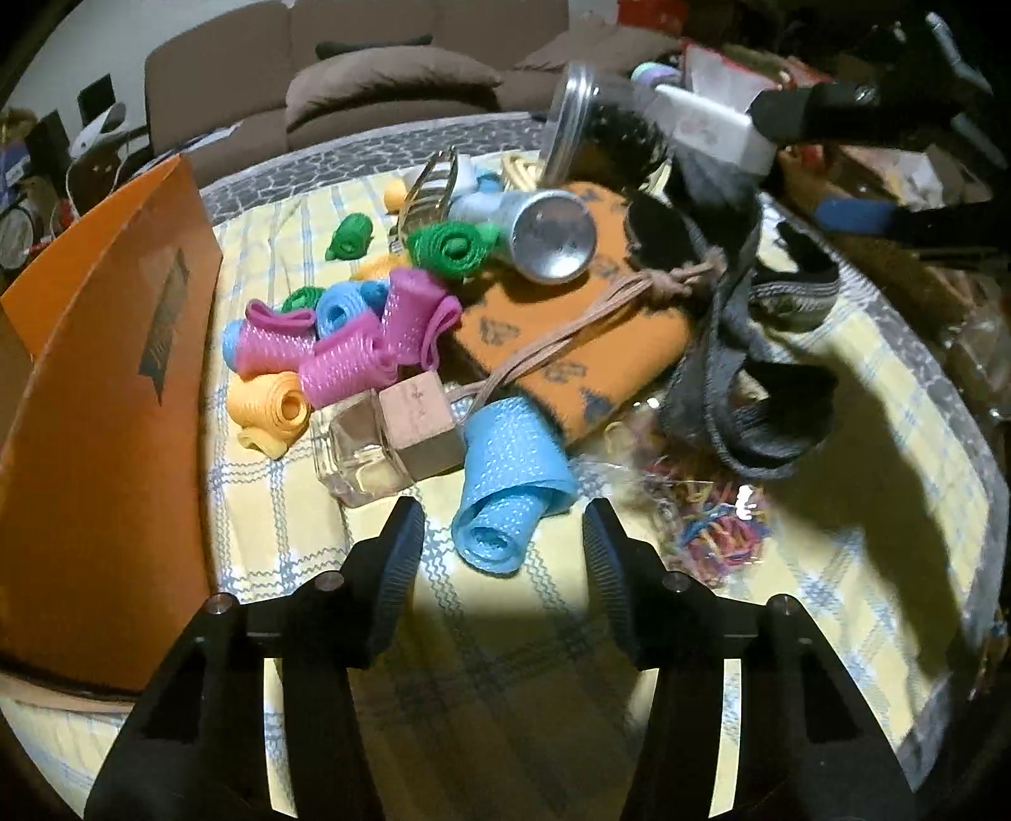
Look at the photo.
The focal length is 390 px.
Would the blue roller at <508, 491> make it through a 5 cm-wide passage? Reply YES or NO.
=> YES.
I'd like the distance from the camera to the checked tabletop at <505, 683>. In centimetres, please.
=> About 9.1 cm.
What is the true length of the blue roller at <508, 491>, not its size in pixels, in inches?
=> About 2.1 in.
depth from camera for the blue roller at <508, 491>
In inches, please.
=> About 4.1 in.
